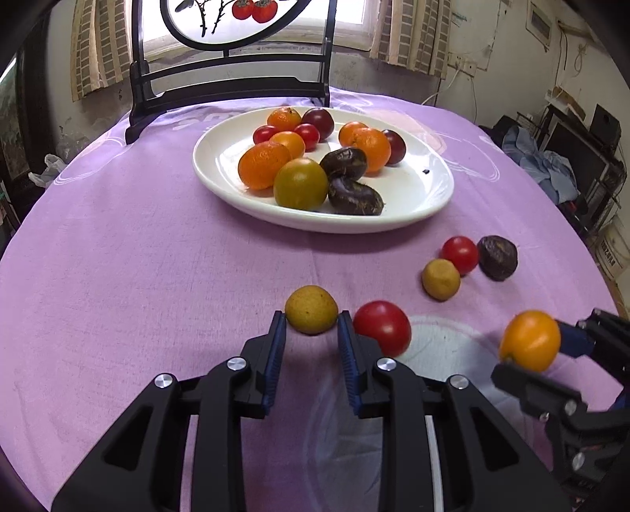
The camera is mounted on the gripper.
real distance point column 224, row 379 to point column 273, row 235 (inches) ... 4.6
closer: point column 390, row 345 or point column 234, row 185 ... point column 390, row 345
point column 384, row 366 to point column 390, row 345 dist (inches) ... 1.4
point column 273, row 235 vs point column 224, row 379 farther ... point column 273, row 235
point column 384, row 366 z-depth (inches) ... 3.0
